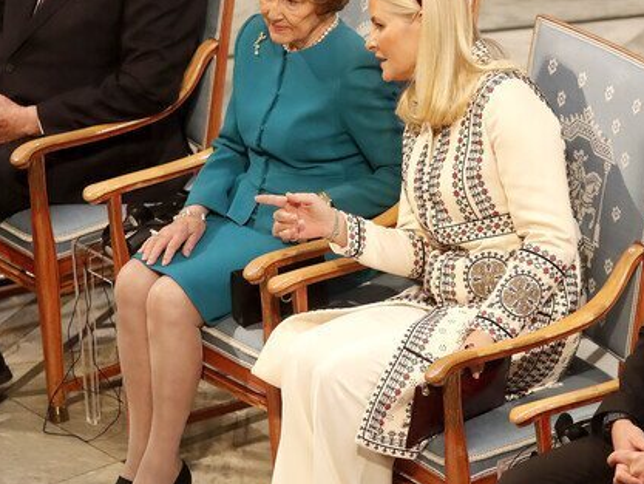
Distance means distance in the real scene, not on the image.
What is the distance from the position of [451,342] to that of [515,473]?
24.0 inches

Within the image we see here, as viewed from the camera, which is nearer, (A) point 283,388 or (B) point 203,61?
(A) point 283,388

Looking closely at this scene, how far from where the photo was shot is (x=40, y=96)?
10.1m

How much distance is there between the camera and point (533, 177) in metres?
8.02

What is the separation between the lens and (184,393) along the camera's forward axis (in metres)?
8.93

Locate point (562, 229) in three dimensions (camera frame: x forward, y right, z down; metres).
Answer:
(8.01, 0.46, -0.02)

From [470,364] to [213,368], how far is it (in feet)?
4.60

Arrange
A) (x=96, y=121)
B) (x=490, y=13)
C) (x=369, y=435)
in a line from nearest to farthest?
(x=369, y=435) → (x=96, y=121) → (x=490, y=13)

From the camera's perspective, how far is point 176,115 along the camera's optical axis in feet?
33.5

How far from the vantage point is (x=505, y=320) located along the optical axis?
798 centimetres

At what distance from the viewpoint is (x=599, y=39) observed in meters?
8.29

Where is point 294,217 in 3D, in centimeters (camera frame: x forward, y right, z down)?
(853, -6, -5)

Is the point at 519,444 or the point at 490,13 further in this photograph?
the point at 490,13

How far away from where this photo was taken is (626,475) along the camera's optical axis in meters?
7.21

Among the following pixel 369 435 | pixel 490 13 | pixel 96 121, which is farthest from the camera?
pixel 490 13

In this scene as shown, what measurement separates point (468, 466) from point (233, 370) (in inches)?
46.7

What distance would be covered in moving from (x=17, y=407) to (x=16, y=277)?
346 mm

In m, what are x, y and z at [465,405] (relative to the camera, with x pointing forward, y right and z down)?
(8.00, 0.27, 0.31)

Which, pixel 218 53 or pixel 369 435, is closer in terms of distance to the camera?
pixel 369 435

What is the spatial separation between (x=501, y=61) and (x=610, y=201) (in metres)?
0.35

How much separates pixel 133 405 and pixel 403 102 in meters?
1.14

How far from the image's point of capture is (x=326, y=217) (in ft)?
28.1

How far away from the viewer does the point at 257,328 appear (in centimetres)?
885
